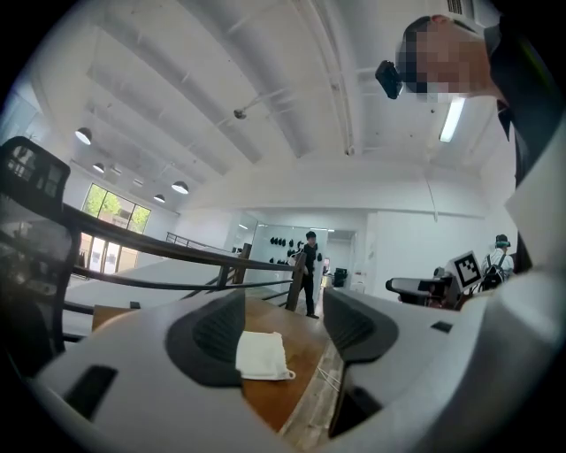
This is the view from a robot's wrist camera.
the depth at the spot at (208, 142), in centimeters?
334.4 cm
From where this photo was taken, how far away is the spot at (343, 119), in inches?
75.3 in
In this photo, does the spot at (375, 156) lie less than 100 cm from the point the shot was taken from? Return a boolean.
false
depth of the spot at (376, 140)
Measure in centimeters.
219.3 cm
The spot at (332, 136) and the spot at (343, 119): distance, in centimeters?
70.5 cm
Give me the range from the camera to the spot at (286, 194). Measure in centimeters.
309.2 cm
